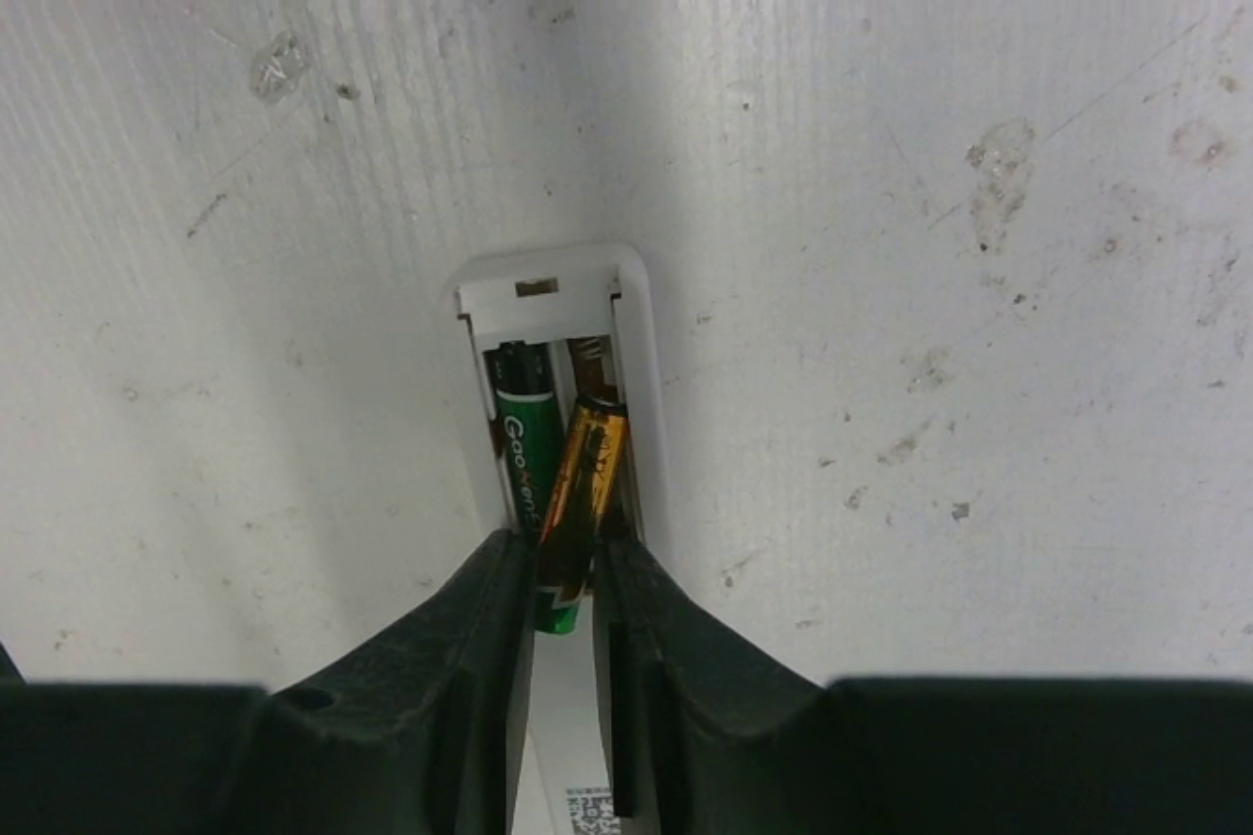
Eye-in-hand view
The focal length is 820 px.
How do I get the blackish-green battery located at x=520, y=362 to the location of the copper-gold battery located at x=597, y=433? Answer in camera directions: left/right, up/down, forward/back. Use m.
0.013 right, then 0.012 down, then 0.001 forward
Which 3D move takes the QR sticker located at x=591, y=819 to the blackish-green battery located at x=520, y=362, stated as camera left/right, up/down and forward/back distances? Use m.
0.013 left, then 0.098 up, then 0.049 back
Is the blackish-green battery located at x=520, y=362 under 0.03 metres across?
yes
